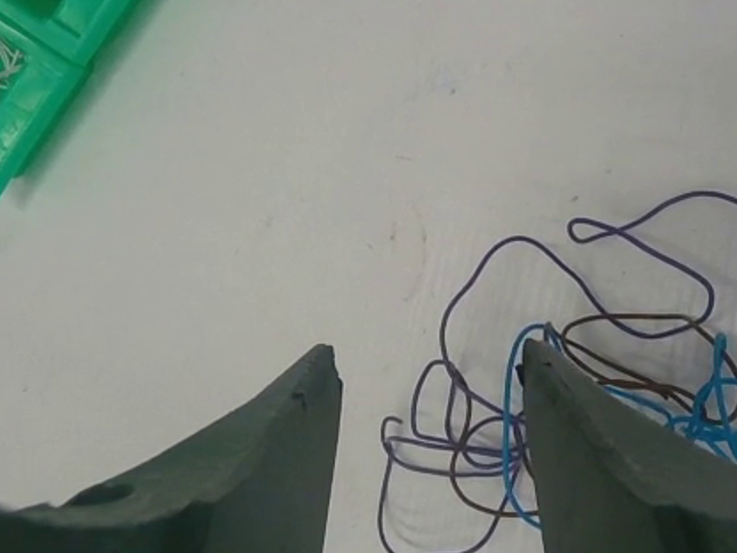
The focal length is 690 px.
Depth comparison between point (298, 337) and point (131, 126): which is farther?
Point (131, 126).
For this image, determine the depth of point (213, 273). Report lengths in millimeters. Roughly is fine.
379 millimetres.
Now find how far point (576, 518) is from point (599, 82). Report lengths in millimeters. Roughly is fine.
213 millimetres.
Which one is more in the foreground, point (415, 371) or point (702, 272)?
Point (702, 272).
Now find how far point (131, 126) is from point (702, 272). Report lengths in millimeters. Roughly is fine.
343 millimetres.
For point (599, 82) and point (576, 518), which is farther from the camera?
Point (599, 82).
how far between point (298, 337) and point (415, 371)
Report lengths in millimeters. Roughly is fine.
68 millimetres.
